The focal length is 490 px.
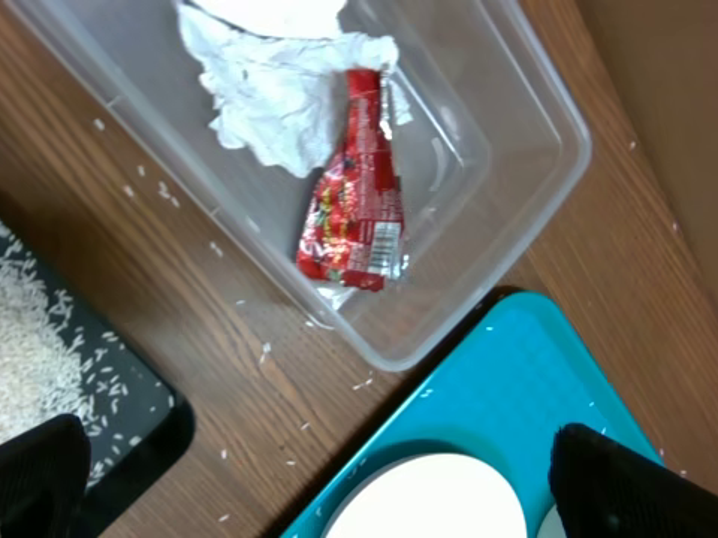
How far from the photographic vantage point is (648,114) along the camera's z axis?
437 mm

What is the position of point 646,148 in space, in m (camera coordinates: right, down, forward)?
(0.260, -0.109, 0.460)

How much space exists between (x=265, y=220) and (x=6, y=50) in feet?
0.55

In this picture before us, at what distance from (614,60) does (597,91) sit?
27 millimetres

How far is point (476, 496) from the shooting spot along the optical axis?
394 millimetres

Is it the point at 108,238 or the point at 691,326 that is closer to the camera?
the point at 108,238

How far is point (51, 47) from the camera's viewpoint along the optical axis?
0.828 feet

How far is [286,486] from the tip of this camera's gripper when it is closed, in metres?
0.27

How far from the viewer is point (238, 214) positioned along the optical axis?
0.22 meters

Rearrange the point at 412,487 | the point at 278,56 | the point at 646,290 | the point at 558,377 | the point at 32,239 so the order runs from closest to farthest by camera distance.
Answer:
the point at 32,239
the point at 278,56
the point at 412,487
the point at 558,377
the point at 646,290

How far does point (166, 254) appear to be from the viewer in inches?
11.37

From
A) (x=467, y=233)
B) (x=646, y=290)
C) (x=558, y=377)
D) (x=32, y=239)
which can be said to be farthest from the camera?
(x=646, y=290)

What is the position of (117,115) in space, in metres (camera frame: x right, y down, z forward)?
(-0.139, -0.088, 0.268)

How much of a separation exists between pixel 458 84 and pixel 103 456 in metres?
0.33

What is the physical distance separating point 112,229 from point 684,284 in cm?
51.5

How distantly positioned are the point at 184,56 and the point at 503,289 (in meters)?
0.29

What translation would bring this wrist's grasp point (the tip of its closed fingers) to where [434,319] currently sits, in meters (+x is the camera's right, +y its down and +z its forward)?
(0.047, -0.008, 0.160)

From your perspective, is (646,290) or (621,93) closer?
(621,93)

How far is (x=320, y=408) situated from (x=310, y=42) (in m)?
0.24

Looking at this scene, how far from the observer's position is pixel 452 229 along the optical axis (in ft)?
1.15

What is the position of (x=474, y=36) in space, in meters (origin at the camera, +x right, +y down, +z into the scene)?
(0.066, -0.134, 0.284)

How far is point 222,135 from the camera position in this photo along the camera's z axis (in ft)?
0.94

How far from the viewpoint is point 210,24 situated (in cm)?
27.2

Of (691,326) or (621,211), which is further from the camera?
(691,326)

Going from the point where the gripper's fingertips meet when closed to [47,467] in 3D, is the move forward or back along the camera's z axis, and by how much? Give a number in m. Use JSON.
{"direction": "back", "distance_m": 0.017}

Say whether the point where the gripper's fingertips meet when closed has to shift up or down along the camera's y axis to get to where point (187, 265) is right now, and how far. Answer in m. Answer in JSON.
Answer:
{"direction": "up", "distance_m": 0.036}

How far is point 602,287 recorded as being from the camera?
45.0 cm
